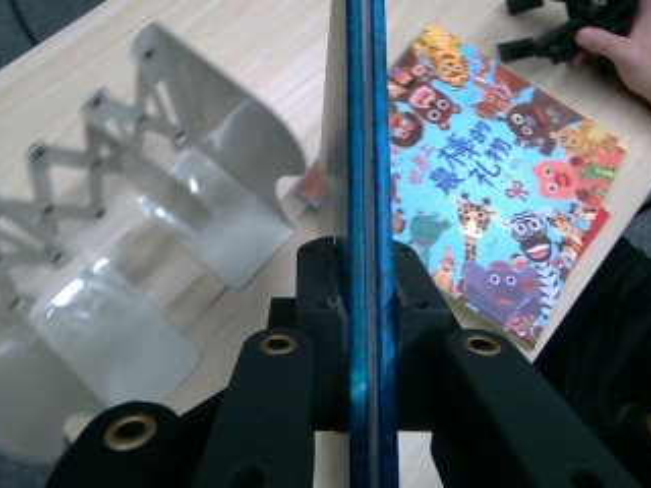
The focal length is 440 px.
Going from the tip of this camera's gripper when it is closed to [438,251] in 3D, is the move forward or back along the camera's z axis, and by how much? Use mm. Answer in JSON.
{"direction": "forward", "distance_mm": 300}

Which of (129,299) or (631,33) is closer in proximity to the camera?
(129,299)

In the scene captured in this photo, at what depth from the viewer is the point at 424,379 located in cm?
7.9

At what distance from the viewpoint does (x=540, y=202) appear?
44.6cm

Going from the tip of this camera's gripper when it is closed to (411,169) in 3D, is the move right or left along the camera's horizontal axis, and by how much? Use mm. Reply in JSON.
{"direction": "right", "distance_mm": 78}

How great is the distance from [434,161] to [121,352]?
1.133ft

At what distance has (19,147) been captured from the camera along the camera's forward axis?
0.430 m

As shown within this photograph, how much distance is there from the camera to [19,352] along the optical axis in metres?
0.365

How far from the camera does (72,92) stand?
454 millimetres

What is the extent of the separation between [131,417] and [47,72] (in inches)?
20.60

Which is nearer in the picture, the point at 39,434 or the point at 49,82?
the point at 39,434

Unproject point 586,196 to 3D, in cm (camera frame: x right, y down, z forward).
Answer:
(26.6, -4.9, 45.6)

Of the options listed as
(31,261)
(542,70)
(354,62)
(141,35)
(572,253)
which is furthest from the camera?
(542,70)

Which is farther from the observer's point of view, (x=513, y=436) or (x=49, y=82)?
(x=49, y=82)

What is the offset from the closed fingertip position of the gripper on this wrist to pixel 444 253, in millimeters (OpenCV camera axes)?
(104, 1, 301)

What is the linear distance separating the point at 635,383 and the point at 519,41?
392mm

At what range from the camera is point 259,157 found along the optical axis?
35.5cm

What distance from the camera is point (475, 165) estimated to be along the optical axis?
1.474ft

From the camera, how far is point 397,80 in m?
0.471

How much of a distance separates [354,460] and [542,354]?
0.523 m

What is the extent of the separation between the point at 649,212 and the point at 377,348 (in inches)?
62.00

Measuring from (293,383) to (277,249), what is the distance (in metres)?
0.371

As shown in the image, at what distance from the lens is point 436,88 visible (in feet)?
1.557

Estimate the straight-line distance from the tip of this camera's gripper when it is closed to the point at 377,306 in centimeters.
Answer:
3.6

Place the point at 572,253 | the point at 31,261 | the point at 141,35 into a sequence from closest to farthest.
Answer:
the point at 141,35, the point at 31,261, the point at 572,253

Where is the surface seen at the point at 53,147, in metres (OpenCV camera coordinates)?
(-0.180, -0.064, 0.286)

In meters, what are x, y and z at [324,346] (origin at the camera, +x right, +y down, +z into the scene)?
(0.000, 0.018, 0.079)
